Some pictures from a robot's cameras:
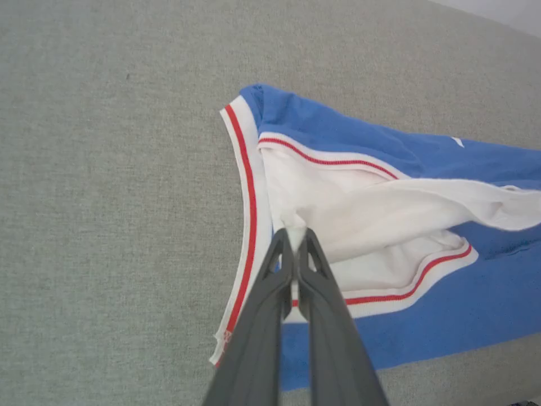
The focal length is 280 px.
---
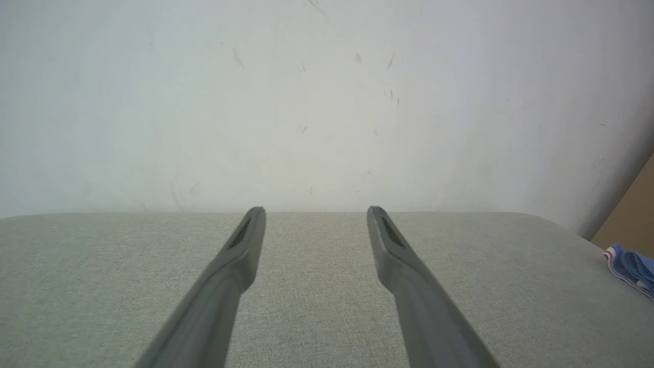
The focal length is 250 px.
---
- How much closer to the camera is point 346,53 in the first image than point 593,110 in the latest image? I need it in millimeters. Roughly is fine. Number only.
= 374
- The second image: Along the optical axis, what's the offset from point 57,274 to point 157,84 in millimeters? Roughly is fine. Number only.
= 150
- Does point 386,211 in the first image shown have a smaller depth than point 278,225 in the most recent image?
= Yes.
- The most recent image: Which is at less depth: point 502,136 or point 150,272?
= point 150,272
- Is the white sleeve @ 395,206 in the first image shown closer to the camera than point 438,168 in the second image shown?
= Yes.
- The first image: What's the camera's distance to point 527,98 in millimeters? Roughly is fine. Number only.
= 277
